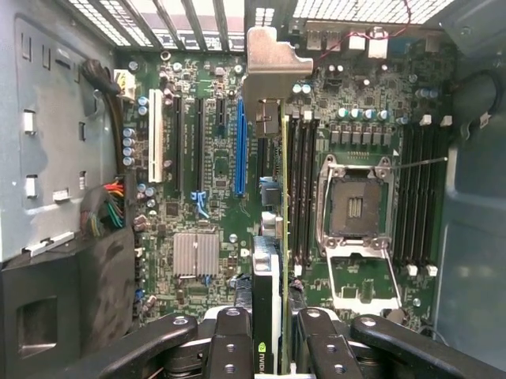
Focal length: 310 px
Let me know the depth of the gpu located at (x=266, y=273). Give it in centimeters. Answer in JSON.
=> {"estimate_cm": 12.6}
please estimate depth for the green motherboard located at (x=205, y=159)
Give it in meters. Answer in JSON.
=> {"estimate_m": 0.305}
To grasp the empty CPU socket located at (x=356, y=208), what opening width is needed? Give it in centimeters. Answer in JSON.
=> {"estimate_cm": 5.0}
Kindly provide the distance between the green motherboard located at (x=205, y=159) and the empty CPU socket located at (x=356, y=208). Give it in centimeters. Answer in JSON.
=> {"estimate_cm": 15.9}
